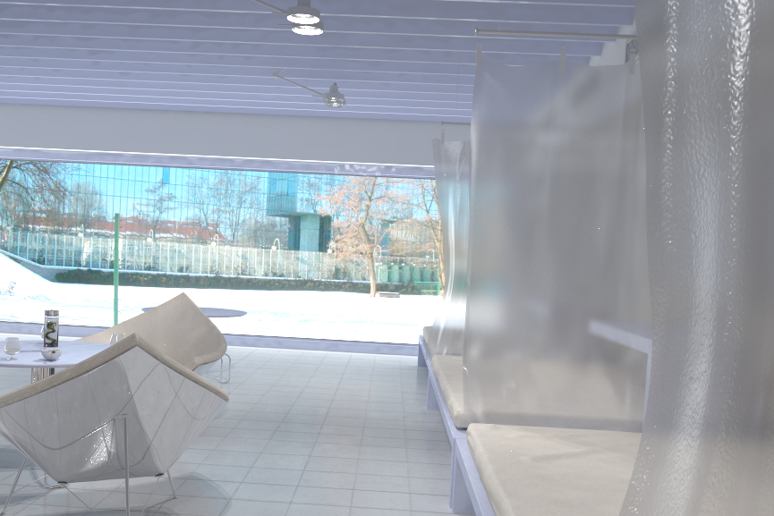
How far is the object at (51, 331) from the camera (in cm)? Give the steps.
Opposite edges: (50, 309), (50, 348)
Real size ~ 17.6 cm
Size in pixels = 348 - 309 = 39 px
Focal length ~ 790 px
Depth = focal length * real size / size in pixels = 790 * 17.6 / 39 = 356.5 cm
